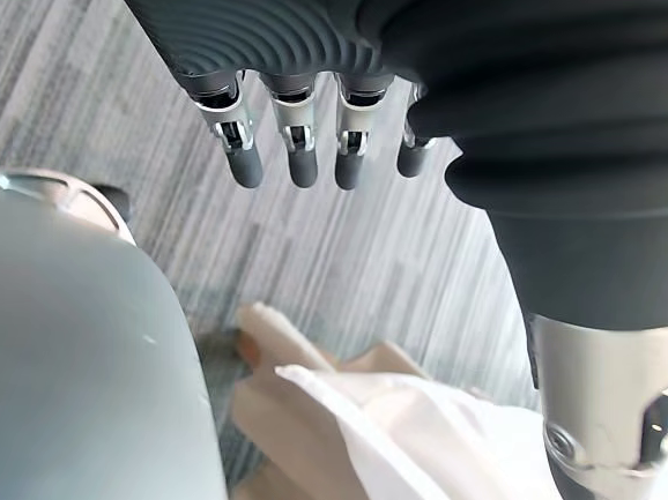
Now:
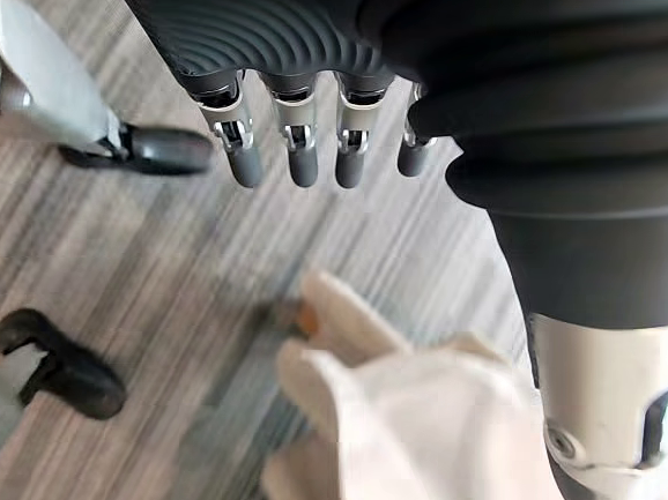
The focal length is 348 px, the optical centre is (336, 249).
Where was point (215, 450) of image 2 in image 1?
hidden
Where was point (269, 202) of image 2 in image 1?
[194, 244]
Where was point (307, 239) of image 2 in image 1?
[236, 271]
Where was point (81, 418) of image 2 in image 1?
hidden
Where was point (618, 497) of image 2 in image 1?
on the gripper
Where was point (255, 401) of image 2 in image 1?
hidden
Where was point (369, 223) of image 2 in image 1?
[291, 247]
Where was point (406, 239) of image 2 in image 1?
[326, 255]
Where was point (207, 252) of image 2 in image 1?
hidden
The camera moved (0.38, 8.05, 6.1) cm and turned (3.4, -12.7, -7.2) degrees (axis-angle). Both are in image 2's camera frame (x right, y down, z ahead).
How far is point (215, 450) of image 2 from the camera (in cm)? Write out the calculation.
Match in image 1: hidden, so can't triangulate
Depth by eye ≈ 55.4 cm
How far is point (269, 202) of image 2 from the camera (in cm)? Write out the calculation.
Match in image 1: (194, 244)
Lens distortion: small
Without the rotation = (194, 244) rotated by (-3.4, 12.7, 7.2) degrees = (278, 252)
Shift in y = 252 − 202 = 50 px
Pixels from centre = 252 − 249 = 3 px
Depth = (focal length × move down − pixels from centre × move ahead) ÷ shift = (348 × 8.05 − 3 × 6.1) ÷ 50 = (2801.4 − 18.3) ÷ 50 = 2783.1 ÷ 50 = 55.7 cm
